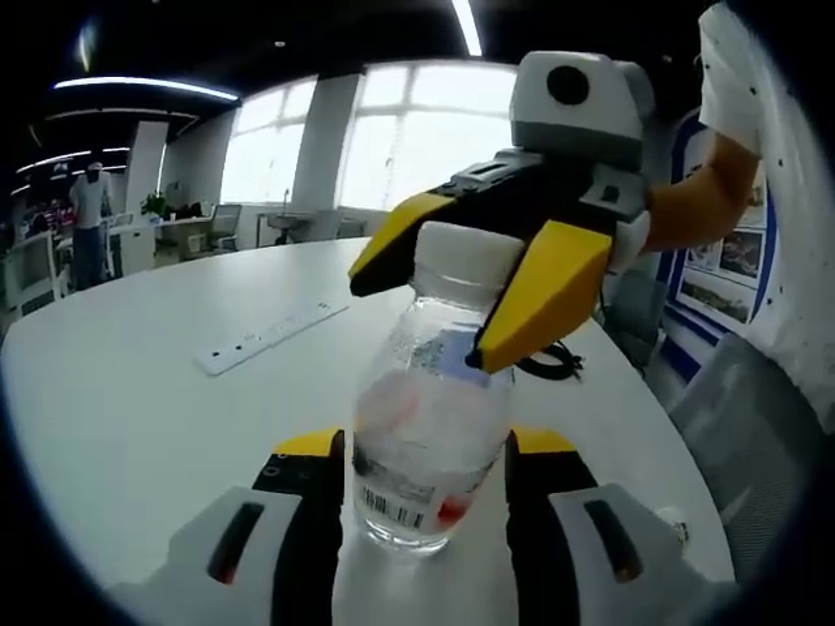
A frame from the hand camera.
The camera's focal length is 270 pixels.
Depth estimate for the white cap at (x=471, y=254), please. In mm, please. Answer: 68
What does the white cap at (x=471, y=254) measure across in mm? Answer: 14
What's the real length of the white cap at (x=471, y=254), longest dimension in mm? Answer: 27
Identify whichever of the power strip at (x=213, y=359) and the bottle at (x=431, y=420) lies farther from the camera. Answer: power strip
